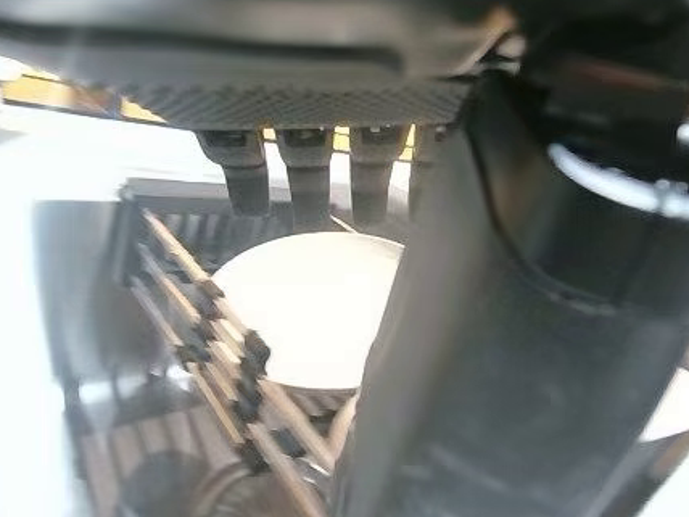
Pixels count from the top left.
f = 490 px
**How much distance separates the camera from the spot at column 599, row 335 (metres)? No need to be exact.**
The spot at column 599, row 335 sits 0.05 m from the camera.

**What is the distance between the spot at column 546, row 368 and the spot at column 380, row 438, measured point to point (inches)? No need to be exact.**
The distance from the spot at column 546, row 368 to the spot at column 380, row 438 is 1 in.

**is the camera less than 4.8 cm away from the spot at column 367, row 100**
Nope.

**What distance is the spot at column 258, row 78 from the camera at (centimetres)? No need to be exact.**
Seen from the camera, the spot at column 258, row 78 lies at a depth of 7 cm.

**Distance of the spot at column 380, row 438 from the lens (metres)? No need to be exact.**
The distance between the lens and the spot at column 380, row 438 is 0.07 m.

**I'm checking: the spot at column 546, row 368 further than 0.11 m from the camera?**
Nope.

